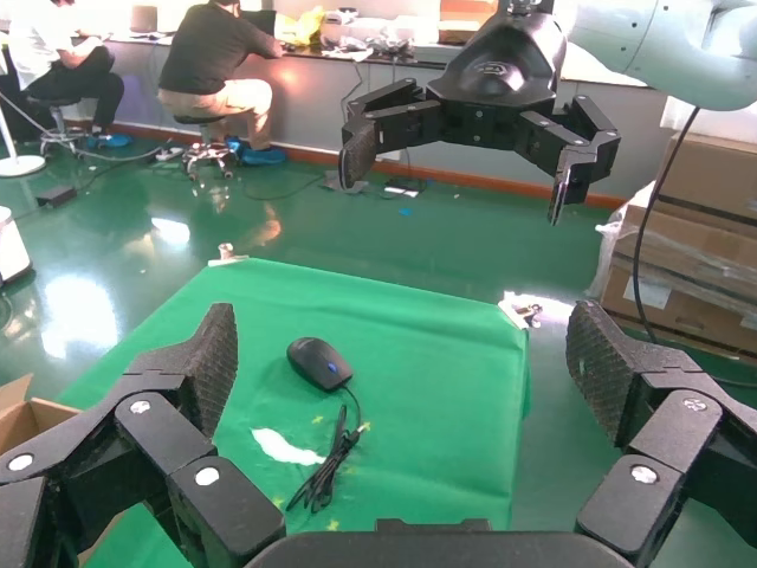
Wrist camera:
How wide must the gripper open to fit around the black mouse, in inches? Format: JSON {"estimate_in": 2.3}
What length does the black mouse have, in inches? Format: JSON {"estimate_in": 3.8}
